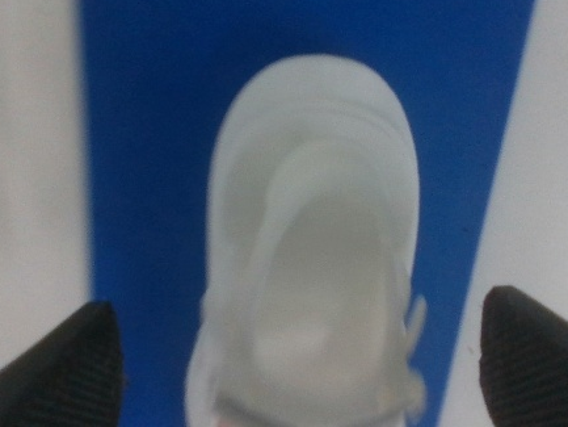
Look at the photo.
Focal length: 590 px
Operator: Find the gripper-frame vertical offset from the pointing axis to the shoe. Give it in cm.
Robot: Up by 0.2 centimetres.
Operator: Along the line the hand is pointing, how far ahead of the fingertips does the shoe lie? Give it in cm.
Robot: Approximately 3.0 centimetres.
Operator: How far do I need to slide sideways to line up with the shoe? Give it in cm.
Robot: Right by 0.2 centimetres.
